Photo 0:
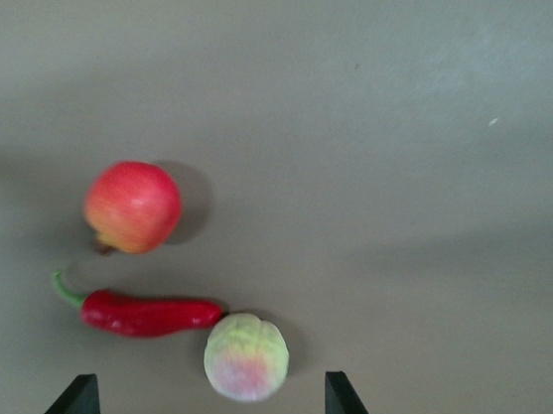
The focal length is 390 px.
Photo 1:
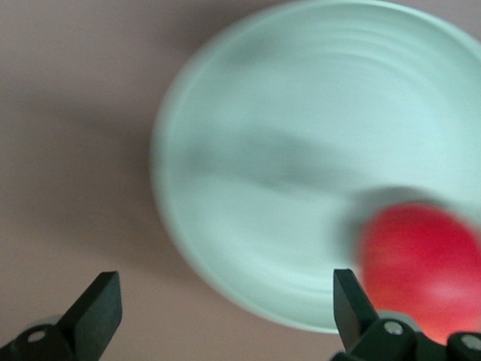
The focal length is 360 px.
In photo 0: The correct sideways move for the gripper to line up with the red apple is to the left.
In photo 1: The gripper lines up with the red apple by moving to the right.
